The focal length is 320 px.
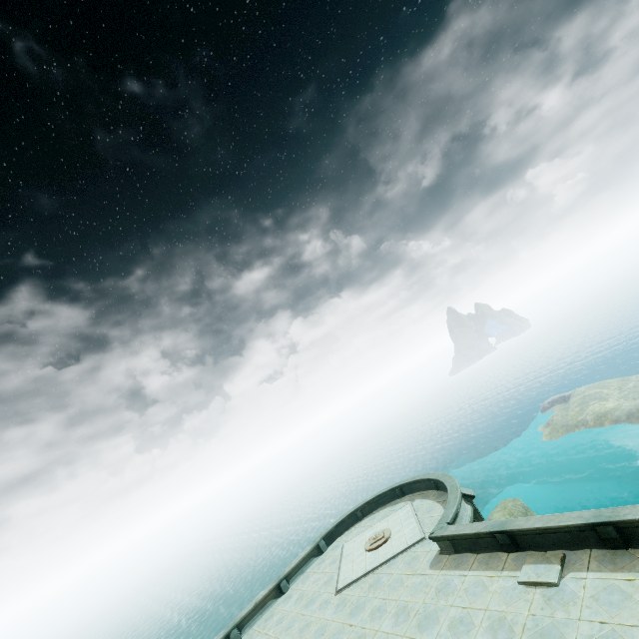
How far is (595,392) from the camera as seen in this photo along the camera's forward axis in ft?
150

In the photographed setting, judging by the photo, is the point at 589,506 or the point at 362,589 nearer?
the point at 362,589

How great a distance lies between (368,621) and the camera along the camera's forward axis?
13.7m

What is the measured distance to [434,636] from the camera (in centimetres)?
1101

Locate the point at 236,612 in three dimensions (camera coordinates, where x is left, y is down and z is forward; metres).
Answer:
(17.74, 62.37, 68.00)

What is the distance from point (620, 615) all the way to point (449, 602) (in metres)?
5.60

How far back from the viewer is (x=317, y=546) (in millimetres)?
23391

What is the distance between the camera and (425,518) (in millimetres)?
19203

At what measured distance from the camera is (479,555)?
13.5 metres

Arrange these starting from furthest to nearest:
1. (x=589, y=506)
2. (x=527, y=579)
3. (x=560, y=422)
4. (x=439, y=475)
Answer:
1. (x=560, y=422)
2. (x=589, y=506)
3. (x=439, y=475)
4. (x=527, y=579)

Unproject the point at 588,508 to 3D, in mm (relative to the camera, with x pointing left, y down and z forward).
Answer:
(-26884, 18904, 31922)

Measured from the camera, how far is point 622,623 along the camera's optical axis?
26.6 ft

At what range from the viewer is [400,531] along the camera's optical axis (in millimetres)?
19281

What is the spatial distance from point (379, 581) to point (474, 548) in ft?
17.3

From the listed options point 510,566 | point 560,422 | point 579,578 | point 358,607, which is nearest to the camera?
point 579,578

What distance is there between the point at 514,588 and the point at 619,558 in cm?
335

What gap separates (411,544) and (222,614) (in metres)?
80.9

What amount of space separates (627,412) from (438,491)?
32017mm

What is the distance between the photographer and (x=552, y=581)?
10.2m

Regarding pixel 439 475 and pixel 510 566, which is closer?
pixel 510 566

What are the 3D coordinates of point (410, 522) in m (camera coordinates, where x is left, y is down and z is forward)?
(-5.61, 12.47, 19.61)

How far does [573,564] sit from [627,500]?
3009 centimetres

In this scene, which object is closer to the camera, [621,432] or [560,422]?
[621,432]
